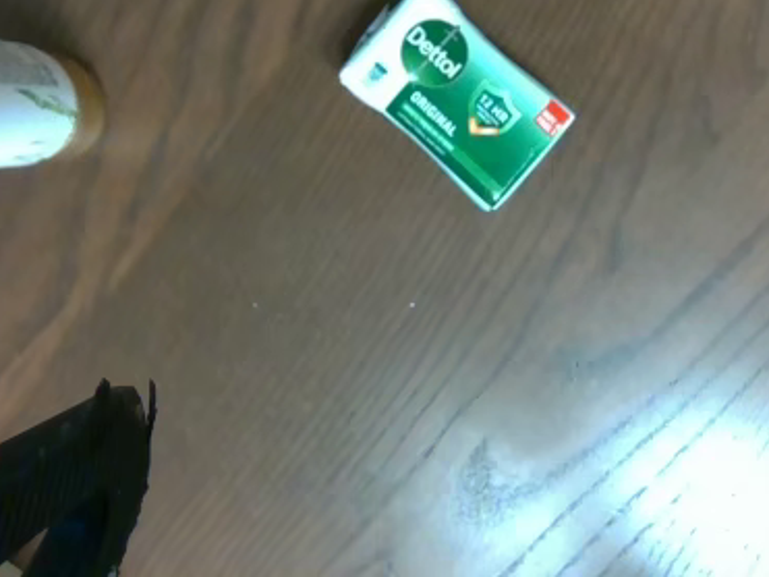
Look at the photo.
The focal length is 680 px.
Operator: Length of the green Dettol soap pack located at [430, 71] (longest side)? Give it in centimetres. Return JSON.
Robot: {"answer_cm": 8.8}
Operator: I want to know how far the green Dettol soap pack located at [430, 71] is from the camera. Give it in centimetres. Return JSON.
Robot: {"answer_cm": 27.5}
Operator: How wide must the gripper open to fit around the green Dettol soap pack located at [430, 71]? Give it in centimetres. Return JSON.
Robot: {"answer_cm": 5.0}
